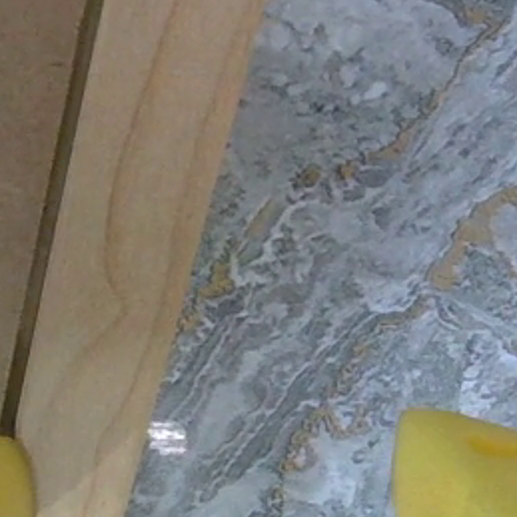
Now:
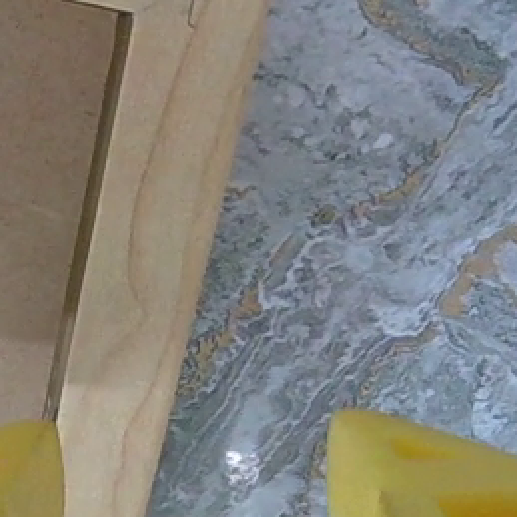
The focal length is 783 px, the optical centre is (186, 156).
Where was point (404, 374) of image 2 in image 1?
[389, 353]
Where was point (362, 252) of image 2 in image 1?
[348, 219]
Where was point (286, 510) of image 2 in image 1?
[257, 507]
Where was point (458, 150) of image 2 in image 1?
[457, 102]
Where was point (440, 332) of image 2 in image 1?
[429, 306]
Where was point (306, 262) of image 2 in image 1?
[285, 231]
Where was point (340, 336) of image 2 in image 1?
[321, 314]
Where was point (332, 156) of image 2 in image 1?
[318, 108]
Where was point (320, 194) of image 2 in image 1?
[303, 153]
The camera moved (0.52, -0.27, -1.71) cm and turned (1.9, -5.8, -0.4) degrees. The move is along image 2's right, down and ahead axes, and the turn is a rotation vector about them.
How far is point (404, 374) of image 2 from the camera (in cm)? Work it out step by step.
Same point in image 1: (389, 353)
Lens distortion: small
Without the rotation = (389, 353) rotated by (-1.9, 5.8, 0.4) degrees = (477, 390)
Shift in x = 477 - 404 = 73 px
Pixels from centre = 477 - 186 = 291 px
Depth = (focal length * move right - pixels from centre * move ahead) / shift = (783 * 0.52 - 291 * (-1.71)) / 73 = (407.16 - (-497.61)) / 73 = 904.77 / 73 = 12.4 cm
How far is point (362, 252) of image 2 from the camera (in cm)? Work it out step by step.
Same point in image 1: (348, 219)
Lens distortion: small
Without the rotation = (348, 219) rotated by (-1.9, 5.8, 0.4) degrees = (433, 249)
Shift in x = 433 - 362 = 71 px
Pixels from centre = 433 - 186 = 247 px
Depth = (focal length * move right - pixels from centre * move ahead) / shift = (783 * 0.52 - 247 * (-1.71)) / 71 = (407.16 - (-422.37)) / 71 = 829.53 / 71 = 11.7 cm
